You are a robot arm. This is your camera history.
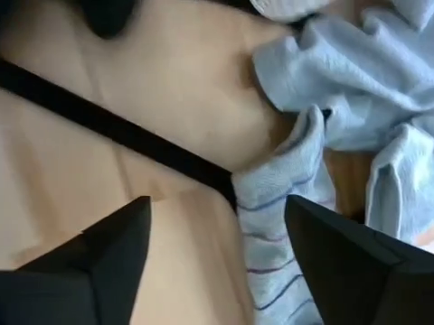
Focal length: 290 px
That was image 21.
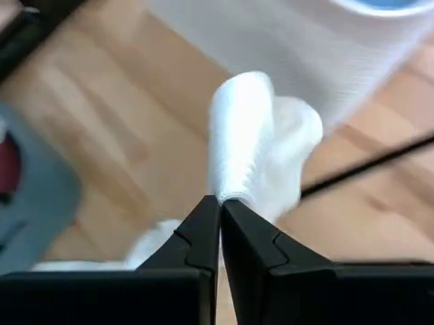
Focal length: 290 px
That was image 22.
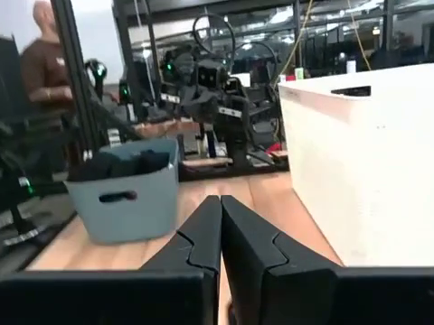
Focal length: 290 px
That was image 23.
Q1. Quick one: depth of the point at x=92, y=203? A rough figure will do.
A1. 45 cm

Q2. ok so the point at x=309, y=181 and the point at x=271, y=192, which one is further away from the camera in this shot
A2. The point at x=271, y=192

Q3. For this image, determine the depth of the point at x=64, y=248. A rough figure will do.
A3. 49 cm

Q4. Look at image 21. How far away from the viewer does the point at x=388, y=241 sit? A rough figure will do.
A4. 7 cm

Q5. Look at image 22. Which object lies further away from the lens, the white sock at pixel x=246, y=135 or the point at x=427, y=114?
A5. The point at x=427, y=114

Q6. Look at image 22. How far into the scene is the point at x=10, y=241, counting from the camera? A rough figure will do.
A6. 28 cm

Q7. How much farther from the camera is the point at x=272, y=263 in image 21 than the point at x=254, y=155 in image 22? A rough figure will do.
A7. 3 cm

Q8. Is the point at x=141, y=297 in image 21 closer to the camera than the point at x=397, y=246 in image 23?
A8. Yep

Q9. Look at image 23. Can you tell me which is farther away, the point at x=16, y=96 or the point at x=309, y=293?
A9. The point at x=16, y=96

